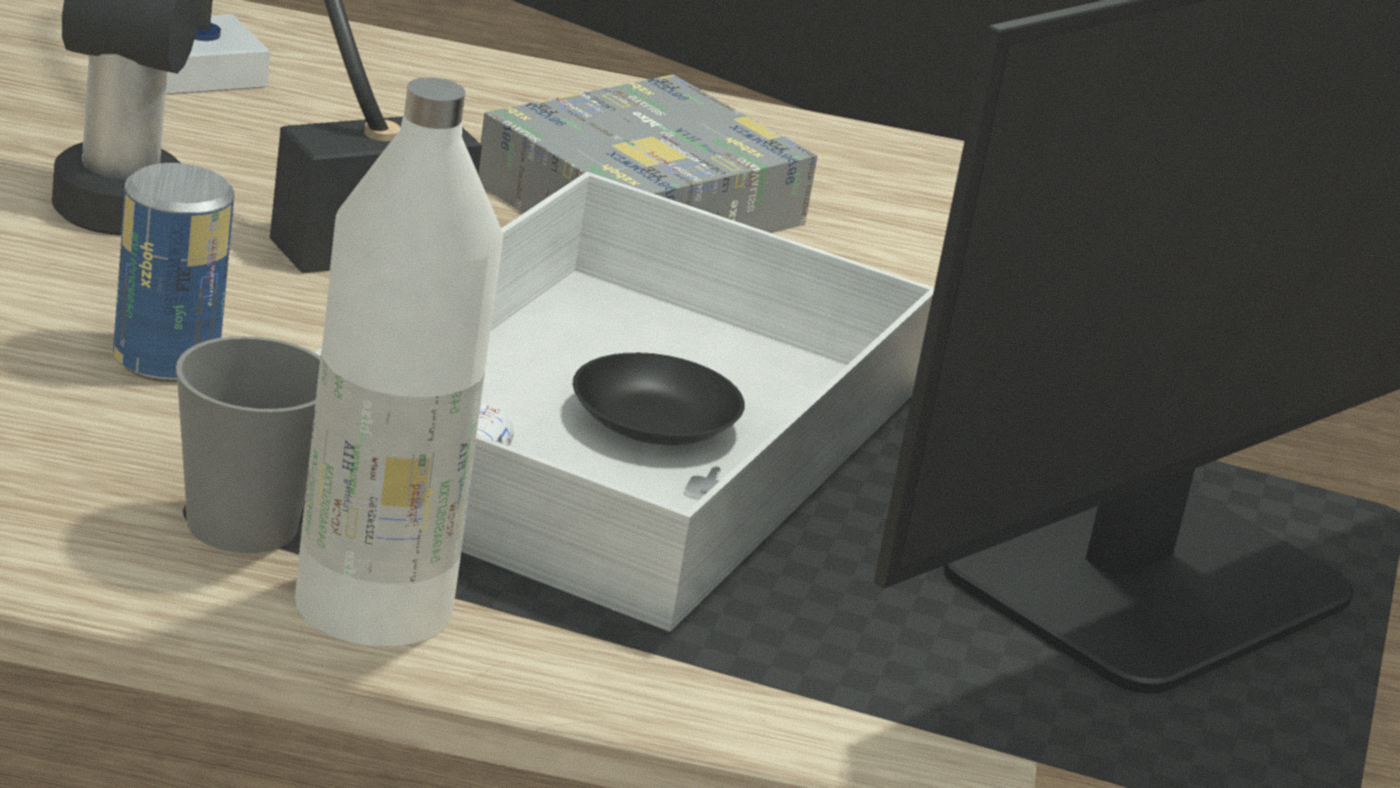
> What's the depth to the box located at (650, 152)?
around 2.25 metres
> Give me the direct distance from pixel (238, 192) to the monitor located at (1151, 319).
around 0.73 metres
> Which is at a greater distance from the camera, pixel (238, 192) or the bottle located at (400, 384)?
pixel (238, 192)
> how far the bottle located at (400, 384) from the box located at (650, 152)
around 0.63 metres
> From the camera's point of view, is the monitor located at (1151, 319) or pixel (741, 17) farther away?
pixel (741, 17)
